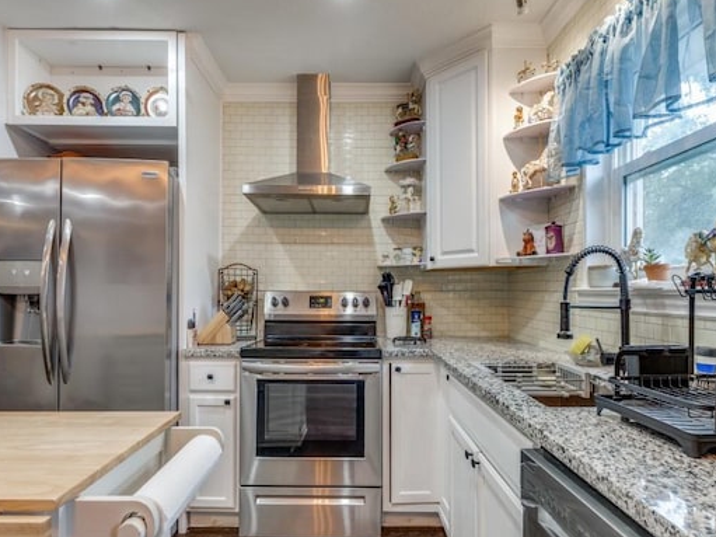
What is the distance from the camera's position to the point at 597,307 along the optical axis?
1.55 m

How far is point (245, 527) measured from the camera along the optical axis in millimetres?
2180

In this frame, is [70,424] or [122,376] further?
[122,376]

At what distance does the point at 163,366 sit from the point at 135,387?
0.16 metres

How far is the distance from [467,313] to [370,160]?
4.09ft

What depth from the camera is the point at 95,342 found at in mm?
2040

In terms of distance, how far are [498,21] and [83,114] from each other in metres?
2.34

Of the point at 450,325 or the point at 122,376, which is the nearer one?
the point at 122,376

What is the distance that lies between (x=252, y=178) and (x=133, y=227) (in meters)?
1.12

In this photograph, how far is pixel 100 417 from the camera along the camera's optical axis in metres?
1.08

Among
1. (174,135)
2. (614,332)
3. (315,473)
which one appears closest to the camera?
(614,332)

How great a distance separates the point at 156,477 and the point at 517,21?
8.72 ft

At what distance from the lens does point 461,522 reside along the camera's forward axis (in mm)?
1757

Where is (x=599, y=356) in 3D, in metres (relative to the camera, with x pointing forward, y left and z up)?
(1.71, -0.93, -0.35)

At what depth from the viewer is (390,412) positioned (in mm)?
2289

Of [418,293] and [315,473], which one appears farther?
[418,293]

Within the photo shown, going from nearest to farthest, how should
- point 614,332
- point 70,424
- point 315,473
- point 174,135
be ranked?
point 70,424, point 614,332, point 315,473, point 174,135

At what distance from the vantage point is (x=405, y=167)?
2961mm

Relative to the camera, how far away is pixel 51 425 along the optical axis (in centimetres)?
99

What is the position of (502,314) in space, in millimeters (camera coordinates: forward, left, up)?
(3010, -981, -322)

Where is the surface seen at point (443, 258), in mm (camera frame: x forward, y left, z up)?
(2619, -503, 52)

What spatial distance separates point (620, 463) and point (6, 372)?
248 cm

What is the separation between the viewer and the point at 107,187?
6.87ft
